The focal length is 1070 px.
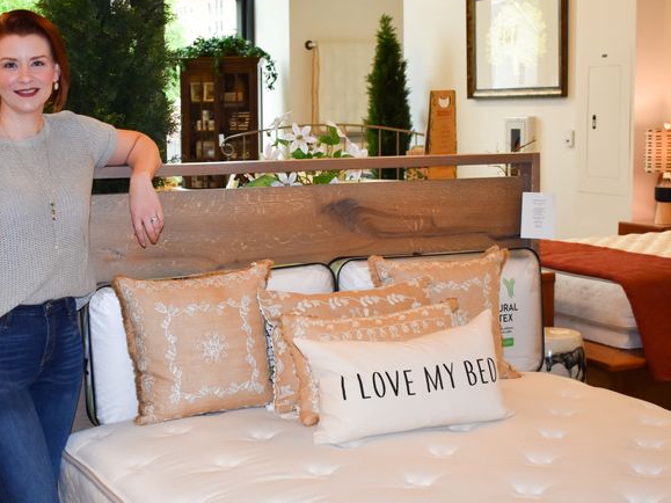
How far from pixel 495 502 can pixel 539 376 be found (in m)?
1.07

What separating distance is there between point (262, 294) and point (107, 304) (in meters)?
0.42

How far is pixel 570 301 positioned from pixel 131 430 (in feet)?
8.59

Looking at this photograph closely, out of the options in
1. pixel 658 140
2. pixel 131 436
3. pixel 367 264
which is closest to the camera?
pixel 131 436

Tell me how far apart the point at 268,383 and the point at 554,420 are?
2.50ft

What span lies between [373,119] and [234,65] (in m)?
1.81

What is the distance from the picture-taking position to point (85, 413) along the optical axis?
2999 millimetres

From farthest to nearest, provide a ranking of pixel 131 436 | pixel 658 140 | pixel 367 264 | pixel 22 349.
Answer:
1. pixel 658 140
2. pixel 367 264
3. pixel 131 436
4. pixel 22 349

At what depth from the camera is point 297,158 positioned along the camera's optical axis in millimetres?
3747

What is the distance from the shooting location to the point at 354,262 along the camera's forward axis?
10.7 feet

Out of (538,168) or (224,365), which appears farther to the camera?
(538,168)

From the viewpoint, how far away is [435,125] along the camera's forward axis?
29.1 ft

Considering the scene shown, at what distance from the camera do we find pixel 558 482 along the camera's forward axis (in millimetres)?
2354

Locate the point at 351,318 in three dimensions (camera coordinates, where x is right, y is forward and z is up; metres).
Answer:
(0.04, 2.87, -0.18)

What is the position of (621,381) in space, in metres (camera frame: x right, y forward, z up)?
(1.18, 4.45, -0.54)

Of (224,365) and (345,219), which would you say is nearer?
(224,365)

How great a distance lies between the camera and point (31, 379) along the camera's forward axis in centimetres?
233

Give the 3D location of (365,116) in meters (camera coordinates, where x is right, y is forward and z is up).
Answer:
(0.31, 11.07, 1.39)

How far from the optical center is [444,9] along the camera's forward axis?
892cm

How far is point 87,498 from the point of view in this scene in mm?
2583

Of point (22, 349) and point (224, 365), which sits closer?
point (22, 349)

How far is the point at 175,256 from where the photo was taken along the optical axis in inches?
123

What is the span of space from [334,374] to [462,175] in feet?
21.4
